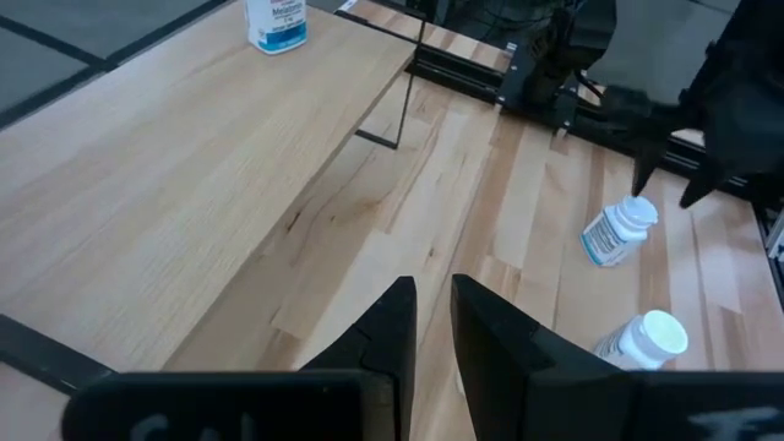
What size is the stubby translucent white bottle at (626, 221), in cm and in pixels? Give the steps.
Real size ≈ 9.0 cm
Edges: (588, 256), (648, 202)
Size in pixels = √((648 − 588)² + (256 − 202)²) = 81 px
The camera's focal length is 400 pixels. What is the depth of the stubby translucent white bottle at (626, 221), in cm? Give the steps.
Depth = focal length × real size ÷ size in pixels = 400 × 9.0 ÷ 81 = 44.4 cm
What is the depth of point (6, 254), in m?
0.217
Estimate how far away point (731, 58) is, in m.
0.307
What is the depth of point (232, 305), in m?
0.373
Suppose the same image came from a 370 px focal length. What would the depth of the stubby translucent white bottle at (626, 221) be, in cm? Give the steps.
Depth = focal length × real size ÷ size in pixels = 370 × 9.0 ÷ 81 = 41.1 cm
